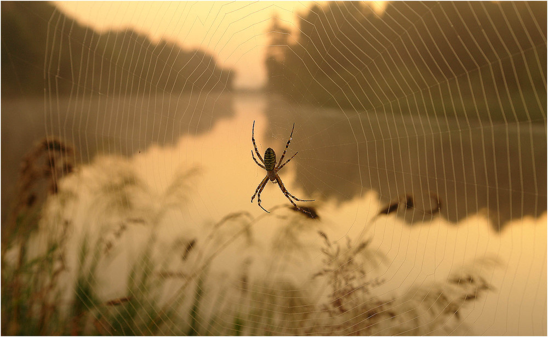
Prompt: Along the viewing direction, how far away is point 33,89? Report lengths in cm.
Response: In this image, the depth of point 33,89 is roughly 15.8 centimetres.

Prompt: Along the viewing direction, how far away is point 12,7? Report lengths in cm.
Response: In this image, the depth of point 12,7 is roughly 15.6 centimetres.

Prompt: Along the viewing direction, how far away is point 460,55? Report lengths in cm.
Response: In this image, the depth of point 460,55 is roughly 13.4 centimetres.

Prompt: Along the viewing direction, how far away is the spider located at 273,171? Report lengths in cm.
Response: In this image, the depth of the spider located at 273,171 is roughly 15.7 centimetres.

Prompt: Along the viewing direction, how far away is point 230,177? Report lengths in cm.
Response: In this image, the depth of point 230,177 is roughly 14.4 centimetres.

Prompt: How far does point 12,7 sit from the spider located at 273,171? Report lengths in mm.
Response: Between the spider located at 273,171 and point 12,7, the distance is 126 millimetres.

